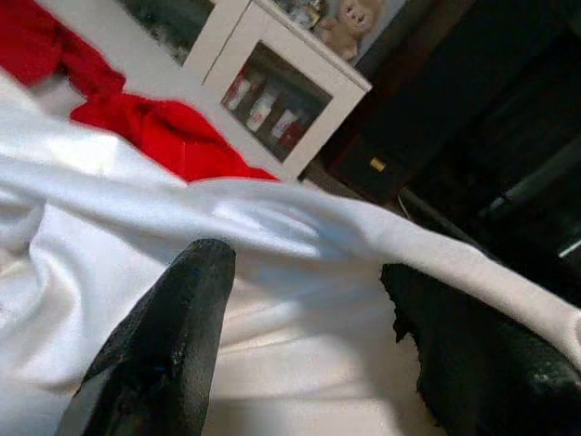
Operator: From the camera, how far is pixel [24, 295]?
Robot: The depth is 9.9 centimetres.
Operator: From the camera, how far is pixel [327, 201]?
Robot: The depth is 9.9 centimetres.
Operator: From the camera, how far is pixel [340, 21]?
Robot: The depth is 121.1 centimetres.
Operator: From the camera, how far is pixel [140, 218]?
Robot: The depth is 10.7 centimetres.
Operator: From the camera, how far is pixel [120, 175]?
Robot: The depth is 14.7 centimetres.
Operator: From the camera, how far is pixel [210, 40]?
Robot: The depth is 95.8 centimetres.
